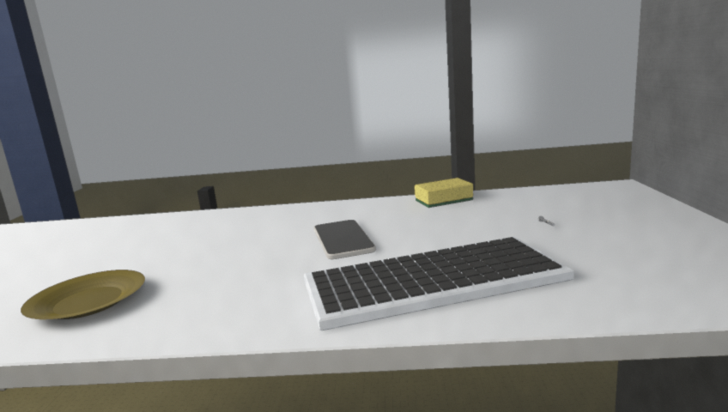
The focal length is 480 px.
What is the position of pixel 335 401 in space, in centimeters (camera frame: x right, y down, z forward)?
(-8.8, 59.8, 148.2)

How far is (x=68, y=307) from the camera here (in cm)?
60.7

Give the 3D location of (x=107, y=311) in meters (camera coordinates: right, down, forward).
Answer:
(-0.316, 0.130, 0.597)

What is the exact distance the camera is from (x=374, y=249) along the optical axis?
708mm

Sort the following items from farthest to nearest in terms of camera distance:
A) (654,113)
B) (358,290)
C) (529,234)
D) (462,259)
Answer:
(654,113) > (529,234) > (462,259) > (358,290)

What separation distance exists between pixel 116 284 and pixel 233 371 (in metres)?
0.277

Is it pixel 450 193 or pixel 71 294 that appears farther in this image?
pixel 450 193

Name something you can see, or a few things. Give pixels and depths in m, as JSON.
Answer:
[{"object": "phone", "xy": [343, 239], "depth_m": 0.748}, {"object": "sponge", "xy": [444, 192], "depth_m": 0.901}, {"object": "plate", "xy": [82, 295], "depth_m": 0.640}, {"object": "keyboard", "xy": [428, 281], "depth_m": 0.560}]

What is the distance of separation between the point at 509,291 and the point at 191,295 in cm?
39.3

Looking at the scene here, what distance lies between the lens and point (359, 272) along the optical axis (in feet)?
1.989

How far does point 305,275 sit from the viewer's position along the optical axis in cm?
61.8

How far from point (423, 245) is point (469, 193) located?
244 mm

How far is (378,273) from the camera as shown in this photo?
594 millimetres

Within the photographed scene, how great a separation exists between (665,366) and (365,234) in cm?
62.2

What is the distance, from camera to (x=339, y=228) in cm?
80.3

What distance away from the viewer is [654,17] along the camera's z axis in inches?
33.37

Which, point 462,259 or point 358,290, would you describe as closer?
point 358,290

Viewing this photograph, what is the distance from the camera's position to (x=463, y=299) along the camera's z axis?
537 millimetres
